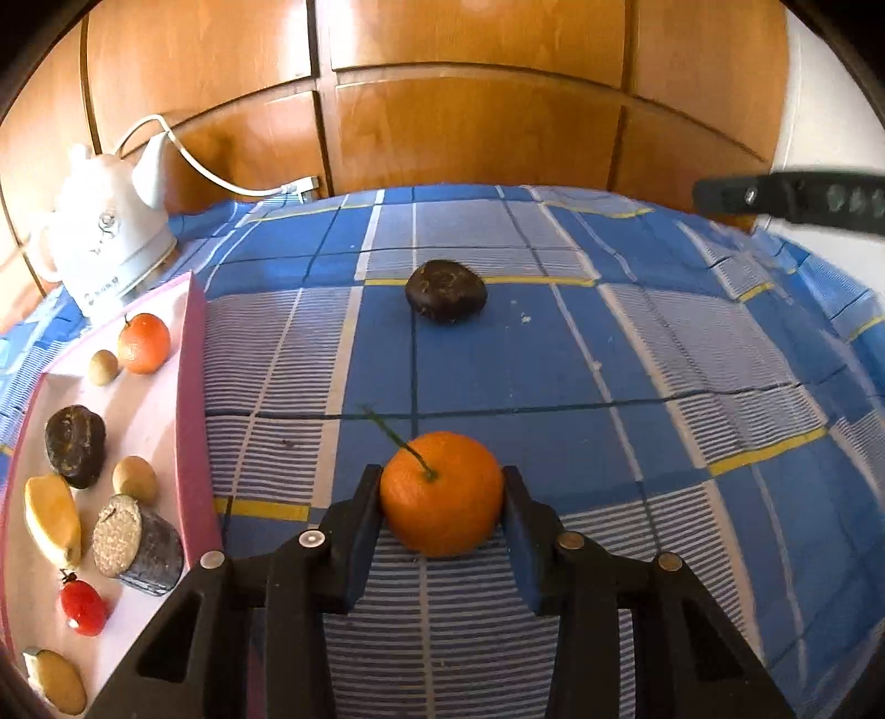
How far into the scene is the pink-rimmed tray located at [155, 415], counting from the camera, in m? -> Maybe 0.138 m.
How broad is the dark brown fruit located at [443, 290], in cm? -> 4.4 cm
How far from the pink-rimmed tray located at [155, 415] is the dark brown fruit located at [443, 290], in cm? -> Estimated: 17.7 cm.
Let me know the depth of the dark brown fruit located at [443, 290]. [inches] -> About 7.0 in.
